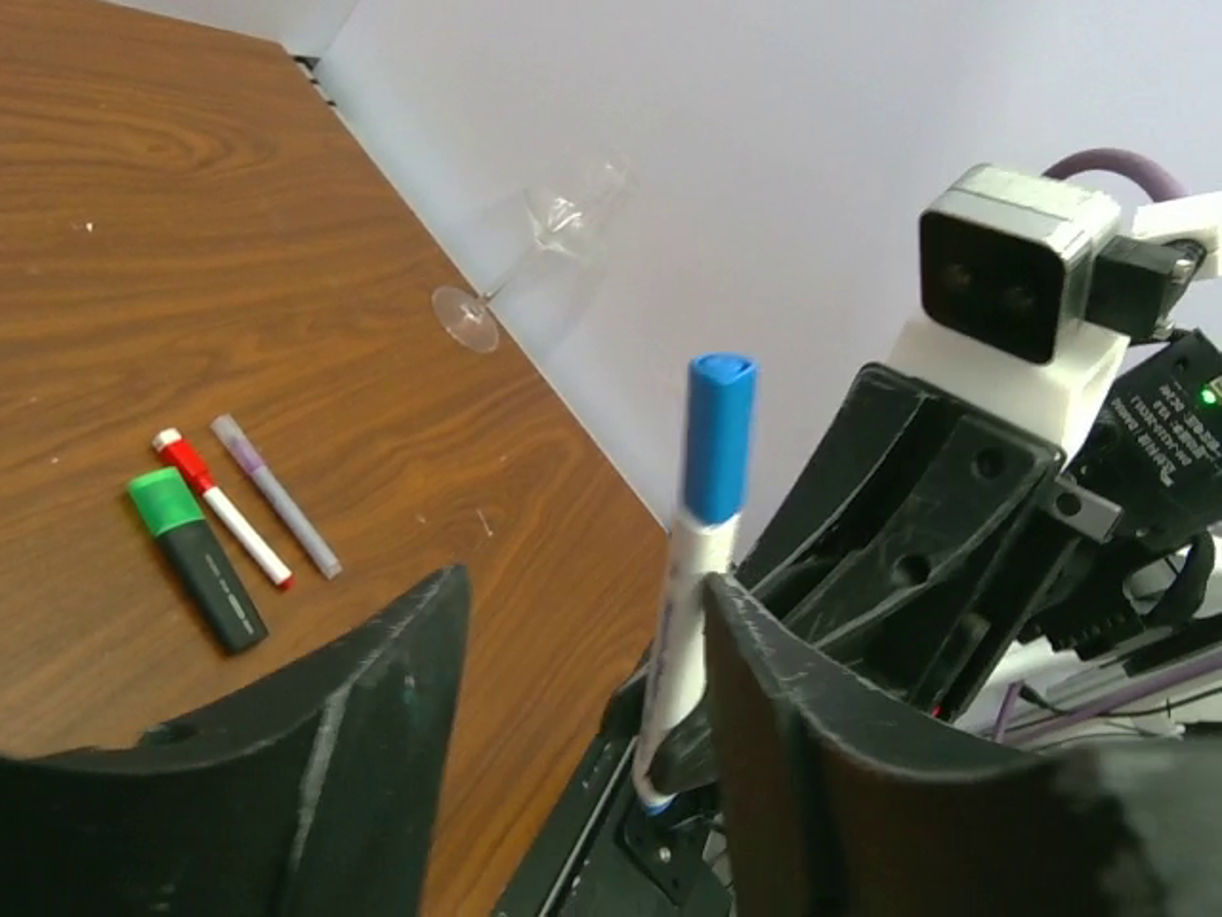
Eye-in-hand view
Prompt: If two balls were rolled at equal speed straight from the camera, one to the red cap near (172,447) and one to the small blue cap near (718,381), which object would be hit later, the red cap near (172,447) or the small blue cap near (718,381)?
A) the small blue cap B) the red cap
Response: B

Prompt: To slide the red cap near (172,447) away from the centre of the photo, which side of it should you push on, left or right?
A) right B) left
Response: A

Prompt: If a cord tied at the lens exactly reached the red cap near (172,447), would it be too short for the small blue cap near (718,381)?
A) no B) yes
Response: A

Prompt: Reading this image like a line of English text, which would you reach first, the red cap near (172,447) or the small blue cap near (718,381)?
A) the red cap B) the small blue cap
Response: A

